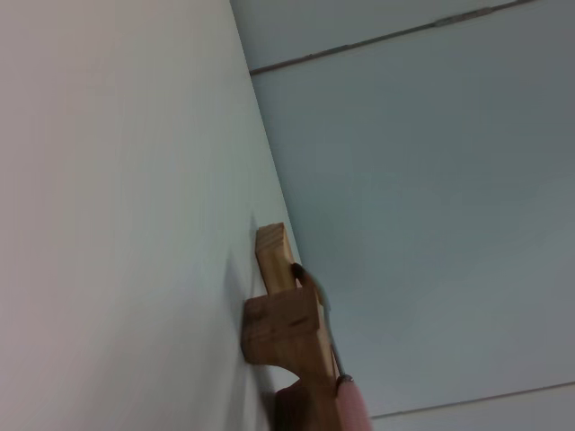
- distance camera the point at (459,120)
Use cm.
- 49.1 centimeters
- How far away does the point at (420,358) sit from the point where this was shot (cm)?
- 58.1 centimeters
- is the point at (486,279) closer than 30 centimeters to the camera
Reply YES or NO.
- NO
